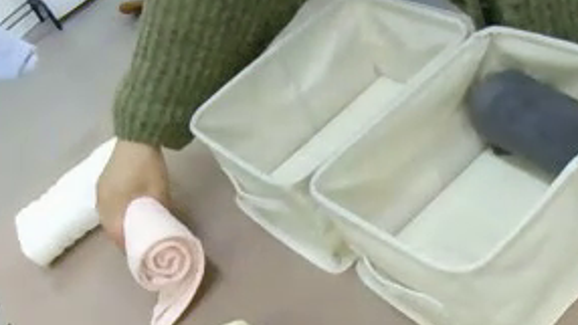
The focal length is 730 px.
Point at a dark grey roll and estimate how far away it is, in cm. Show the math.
Position in the image: (522, 118)
Endpoints: (514, 154), (547, 85)
Apparent span = sqrt((547 - 514)^2 + (154 - 85)^2) = 76 px
Physical span ≈ 8.1 cm
Distance = focal length * physical span / apparent span = 730 * 8.1 / 76 = 77.8 cm
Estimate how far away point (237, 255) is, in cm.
85.7
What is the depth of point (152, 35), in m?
0.782
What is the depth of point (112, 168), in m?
0.843
